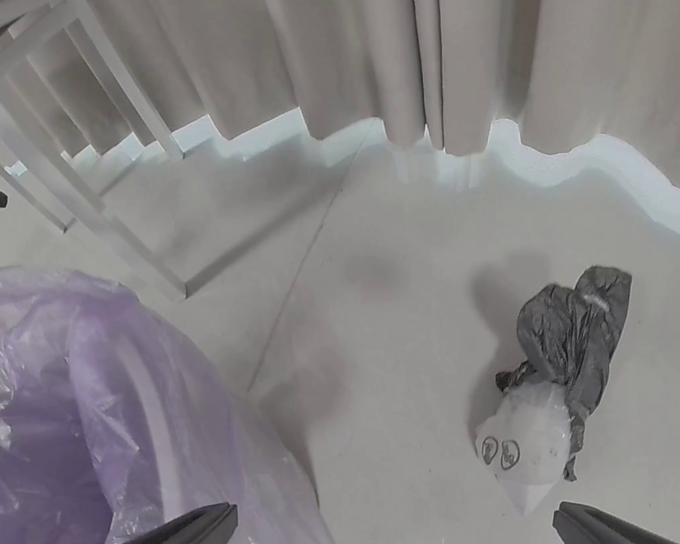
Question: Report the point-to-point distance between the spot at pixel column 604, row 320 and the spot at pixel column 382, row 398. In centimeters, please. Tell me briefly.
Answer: I'd say 22.4cm.

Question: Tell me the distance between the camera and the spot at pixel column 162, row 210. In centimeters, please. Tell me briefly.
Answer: About 63.0cm from the camera.

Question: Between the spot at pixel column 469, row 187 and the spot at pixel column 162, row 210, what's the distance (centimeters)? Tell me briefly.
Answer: About 53.6cm.

